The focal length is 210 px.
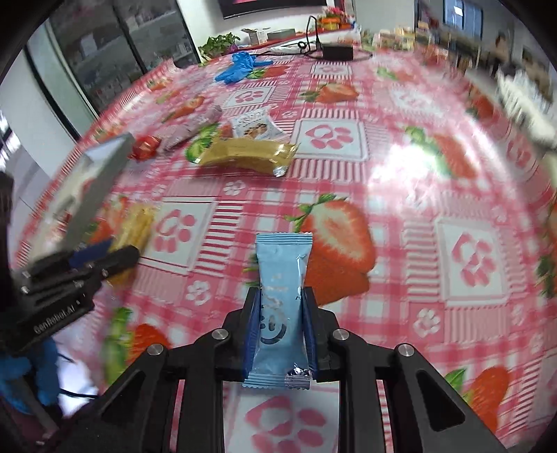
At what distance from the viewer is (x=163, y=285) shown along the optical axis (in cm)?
14.5

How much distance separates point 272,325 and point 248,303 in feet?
0.059

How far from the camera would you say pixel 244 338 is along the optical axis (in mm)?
77

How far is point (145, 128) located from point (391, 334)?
46.1cm

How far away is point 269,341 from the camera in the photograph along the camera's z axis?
0.099 meters

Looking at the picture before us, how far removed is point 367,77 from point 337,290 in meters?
0.352

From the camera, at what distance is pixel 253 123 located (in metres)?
0.192

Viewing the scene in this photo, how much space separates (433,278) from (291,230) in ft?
0.343

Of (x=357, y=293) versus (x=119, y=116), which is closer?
(x=357, y=293)

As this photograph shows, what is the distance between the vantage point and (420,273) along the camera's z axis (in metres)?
0.118

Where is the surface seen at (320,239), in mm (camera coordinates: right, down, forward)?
(26, 1, 142)

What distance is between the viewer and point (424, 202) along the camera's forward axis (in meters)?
0.141

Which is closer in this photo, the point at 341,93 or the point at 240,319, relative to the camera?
the point at 240,319

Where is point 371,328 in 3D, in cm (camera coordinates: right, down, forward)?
(5.3, 5.3, 10.9)

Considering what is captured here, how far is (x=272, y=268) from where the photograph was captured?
4.70 inches

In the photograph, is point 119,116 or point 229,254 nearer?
point 229,254

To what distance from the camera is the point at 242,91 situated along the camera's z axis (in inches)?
11.33

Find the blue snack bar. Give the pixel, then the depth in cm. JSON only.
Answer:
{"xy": [282, 279], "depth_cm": 11.5}
